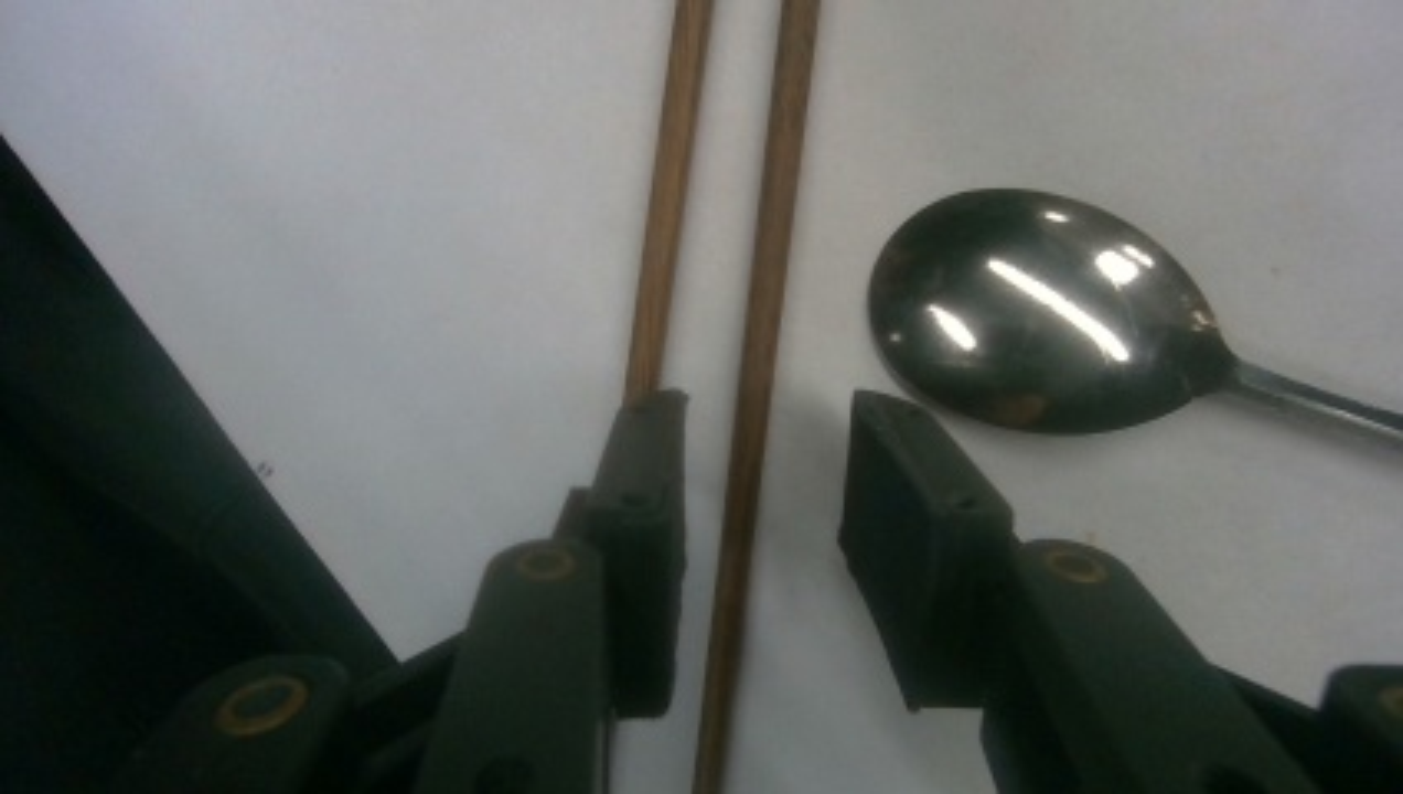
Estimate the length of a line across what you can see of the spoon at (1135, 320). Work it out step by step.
Actual size ≈ 3.1 cm
Edges: (1133, 424), (1138, 232)
Size in pixels = √((1138 - 1133)² + (424 - 232)²) = 192 px
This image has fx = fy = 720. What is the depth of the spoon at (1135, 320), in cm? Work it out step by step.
Depth = focal length · actual size / size in pixels = 720 · 3.1 / 192 = 11.6 cm
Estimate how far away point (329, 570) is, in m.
0.131
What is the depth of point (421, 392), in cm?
12.6
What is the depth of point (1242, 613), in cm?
11.4
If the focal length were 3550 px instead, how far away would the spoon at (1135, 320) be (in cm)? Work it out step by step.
Depth = focal length · actual size / size in pixels = 3550 · 3.1 / 192 = 57.3 cm
